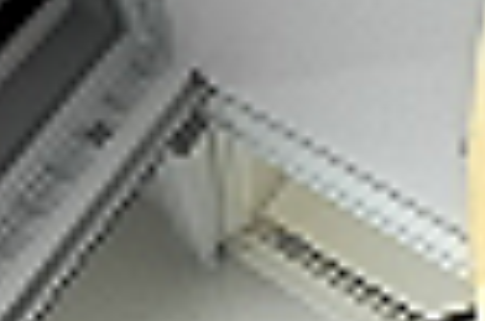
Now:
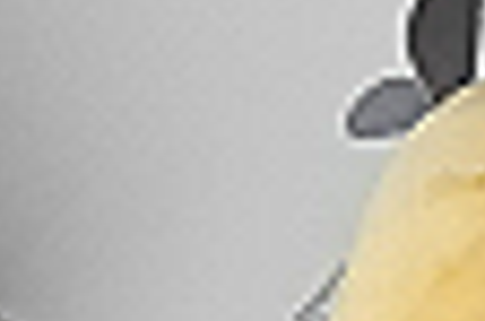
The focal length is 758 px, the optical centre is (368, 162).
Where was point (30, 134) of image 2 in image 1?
out of view
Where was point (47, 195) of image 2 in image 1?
out of view
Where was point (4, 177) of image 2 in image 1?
out of view
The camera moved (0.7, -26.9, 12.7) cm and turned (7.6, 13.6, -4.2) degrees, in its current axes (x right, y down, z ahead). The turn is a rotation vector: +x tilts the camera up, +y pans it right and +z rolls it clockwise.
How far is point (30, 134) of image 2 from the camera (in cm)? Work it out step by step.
In image 1: out of view, so can't triangulate
Depth: about 89.1 cm
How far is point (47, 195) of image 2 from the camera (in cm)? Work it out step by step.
In image 1: out of view, so can't triangulate
Depth: about 98.5 cm
